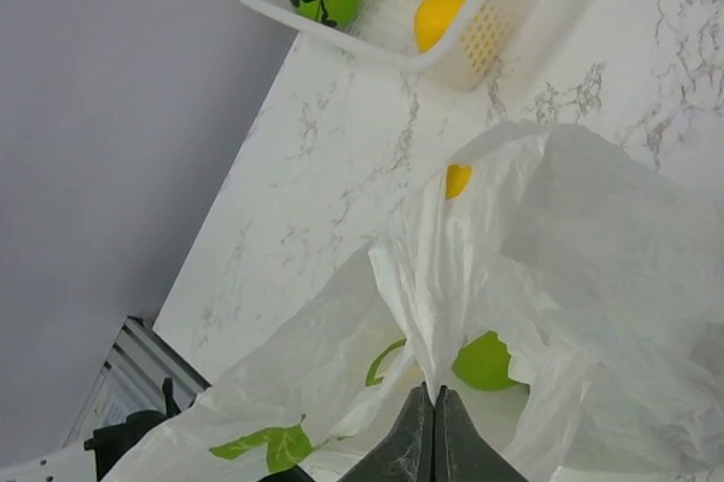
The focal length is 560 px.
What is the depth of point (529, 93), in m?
0.533
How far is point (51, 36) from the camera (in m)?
0.593
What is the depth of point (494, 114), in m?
0.549
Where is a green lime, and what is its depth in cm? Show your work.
Pixel: (329, 3)
Edge pixels: (293, 4), (359, 4)
Size in the image = 359 - 293 = 66 px
Actual size ~ 7.4 cm
Depth = focal length * actual size / size in the image = 560 * 7.4 / 66 = 62.8 cm
